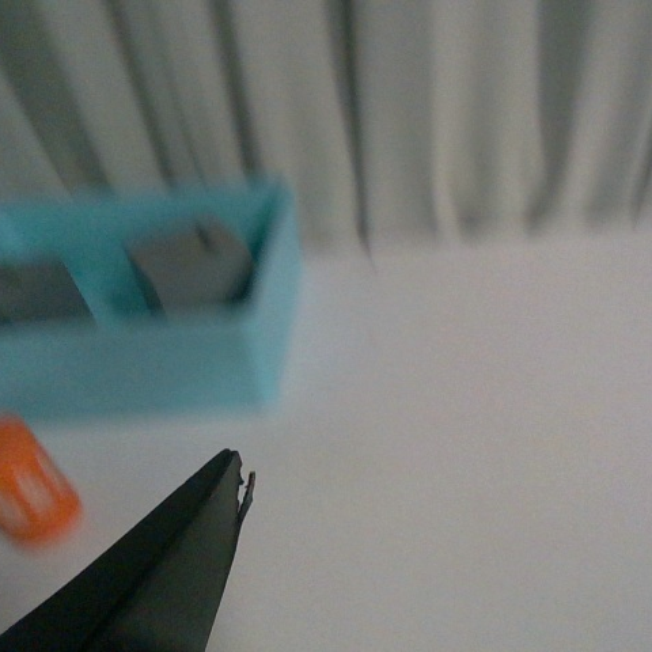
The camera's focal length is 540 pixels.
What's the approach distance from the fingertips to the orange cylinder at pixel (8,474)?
Approx. 157 mm.

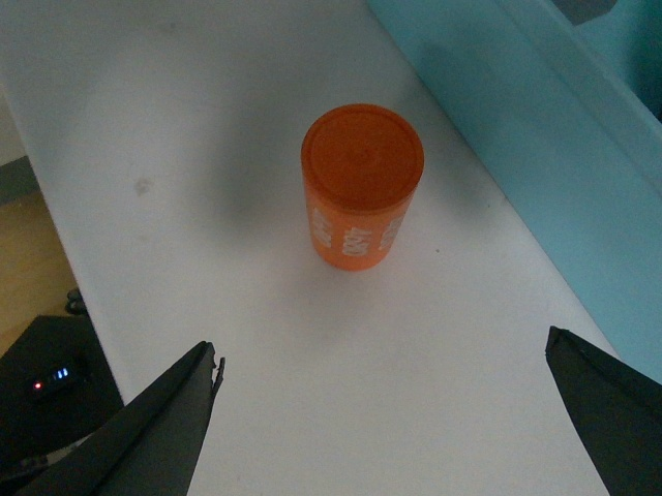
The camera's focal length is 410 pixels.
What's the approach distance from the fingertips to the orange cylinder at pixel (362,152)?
Approx. 72 mm.

